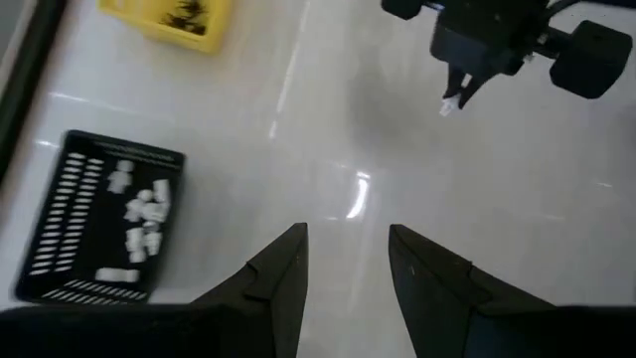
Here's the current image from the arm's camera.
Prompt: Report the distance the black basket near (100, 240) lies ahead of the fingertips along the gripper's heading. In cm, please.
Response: 19.2 cm or so.

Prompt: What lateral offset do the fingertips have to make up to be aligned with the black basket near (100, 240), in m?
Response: Roughly 0.239 m to the left for the black basket near (100, 240).

